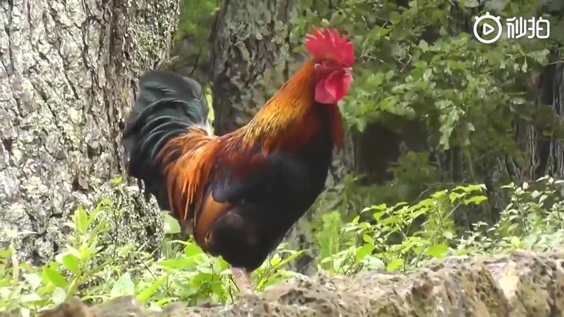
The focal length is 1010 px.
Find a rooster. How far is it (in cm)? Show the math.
Location: (242, 160)
Edges: (158, 204), (350, 82)
Span in the image = √((350 − 158)² + (204 − 82)²) = 227 px
Physical span ≈ 40.0 cm
Depth = focal length × physical span ÷ span in the image = 1010 × 40.0 ÷ 227 = 178.0 cm
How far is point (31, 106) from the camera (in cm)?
207.8
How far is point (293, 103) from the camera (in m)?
1.78
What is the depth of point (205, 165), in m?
1.85
